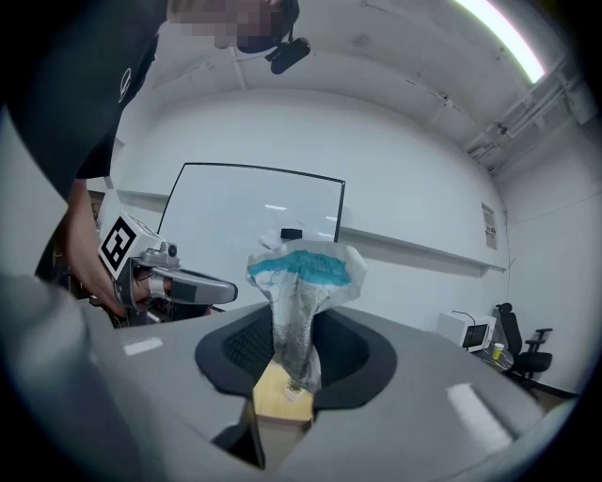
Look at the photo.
the spot at column 272, row 148 vs the spot at column 271, row 325 farther	The spot at column 272, row 148
true distance the spot at column 412, row 248 to the spot at column 352, row 188	28.2 inches
distance between the spot at column 272, row 148 and the spot at column 235, row 117	27.6 inches
sensor-to-spot at column 402, row 264 distance	40.0 inches
depth of the spot at column 352, row 188	38.2 inches
the spot at column 412, row 248 camera range	40.0 inches
the spot at column 236, row 156–the spot at column 271, row 325 distance	51.8 inches
the spot at column 236, row 156 depth value	40.9 inches
